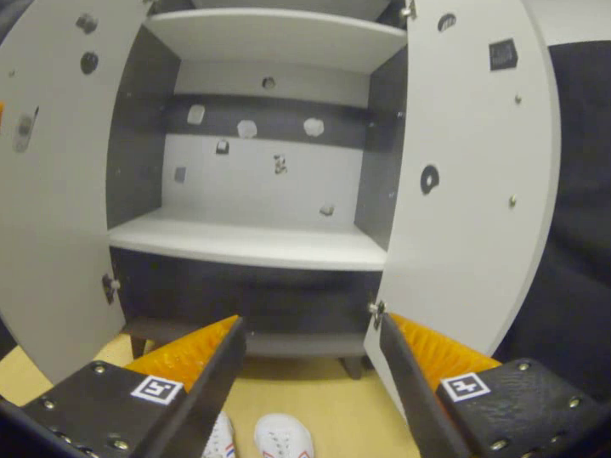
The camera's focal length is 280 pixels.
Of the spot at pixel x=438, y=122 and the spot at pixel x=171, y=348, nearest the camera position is the spot at pixel x=171, y=348.
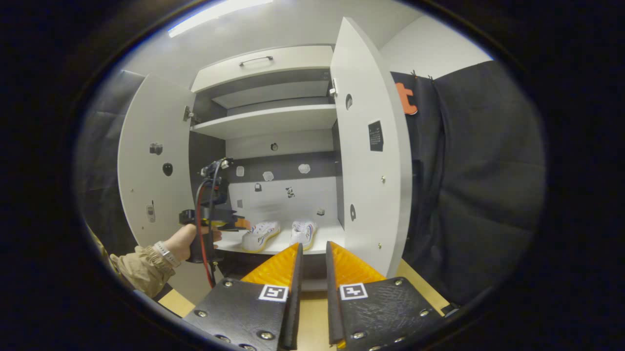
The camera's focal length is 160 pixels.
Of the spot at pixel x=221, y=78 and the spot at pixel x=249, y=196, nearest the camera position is the spot at pixel x=221, y=78.
